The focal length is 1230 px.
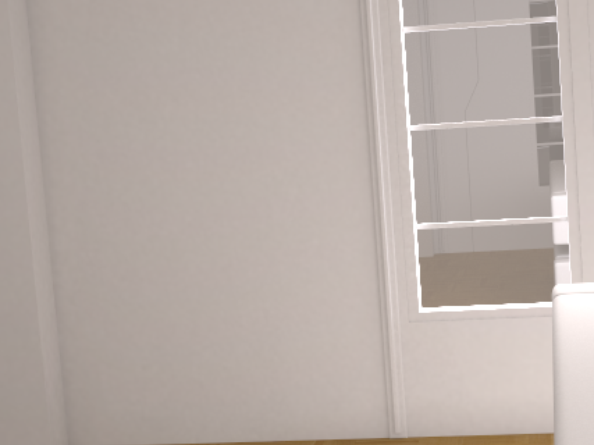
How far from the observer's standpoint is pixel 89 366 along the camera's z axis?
17.8 feet

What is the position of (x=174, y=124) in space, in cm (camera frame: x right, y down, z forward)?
(-51, -41, 523)

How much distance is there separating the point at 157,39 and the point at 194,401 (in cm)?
155

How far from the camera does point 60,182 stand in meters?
5.36

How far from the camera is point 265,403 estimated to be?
5301 millimetres

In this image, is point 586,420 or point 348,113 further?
point 348,113

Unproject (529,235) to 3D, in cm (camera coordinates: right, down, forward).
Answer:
(96, 5, 504)

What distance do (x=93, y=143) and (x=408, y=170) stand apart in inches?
53.0

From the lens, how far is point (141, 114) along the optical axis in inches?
207

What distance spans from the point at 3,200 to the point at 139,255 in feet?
1.97

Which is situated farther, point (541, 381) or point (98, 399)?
point (98, 399)

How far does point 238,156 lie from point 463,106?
3.16 ft

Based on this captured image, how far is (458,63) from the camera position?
501cm

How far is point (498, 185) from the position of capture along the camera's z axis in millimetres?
5039

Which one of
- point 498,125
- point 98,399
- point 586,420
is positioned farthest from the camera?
point 98,399

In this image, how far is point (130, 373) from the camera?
5.41 meters

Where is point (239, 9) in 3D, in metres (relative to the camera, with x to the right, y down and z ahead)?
(-0.23, -0.88, 5.11)

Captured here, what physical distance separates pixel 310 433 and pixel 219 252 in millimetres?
864

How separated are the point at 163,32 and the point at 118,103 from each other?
36 cm

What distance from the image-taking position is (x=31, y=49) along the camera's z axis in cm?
532

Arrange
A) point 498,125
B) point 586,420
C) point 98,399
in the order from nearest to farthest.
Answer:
point 586,420 → point 498,125 → point 98,399

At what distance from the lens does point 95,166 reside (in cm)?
532
